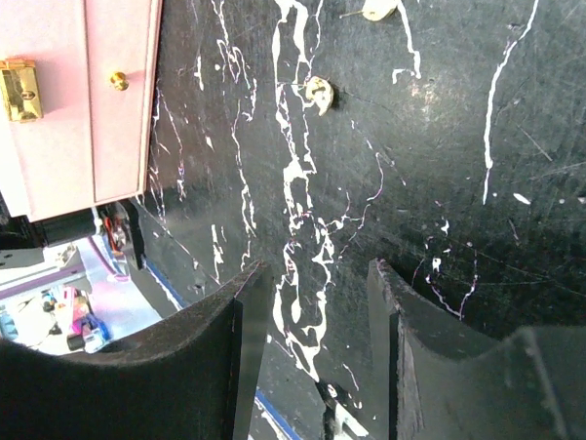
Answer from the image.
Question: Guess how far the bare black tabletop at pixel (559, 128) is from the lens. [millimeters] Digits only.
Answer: 88

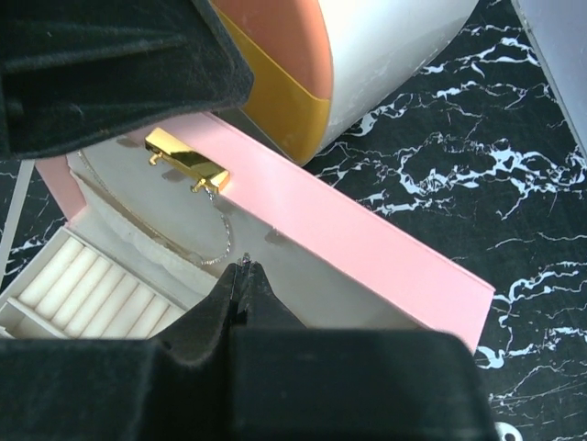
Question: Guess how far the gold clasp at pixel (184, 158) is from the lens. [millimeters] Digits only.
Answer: 135

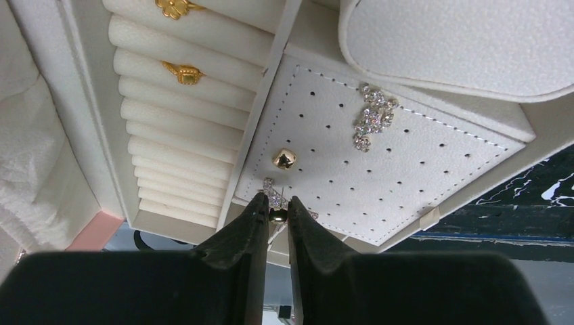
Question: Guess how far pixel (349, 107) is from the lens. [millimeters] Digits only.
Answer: 111

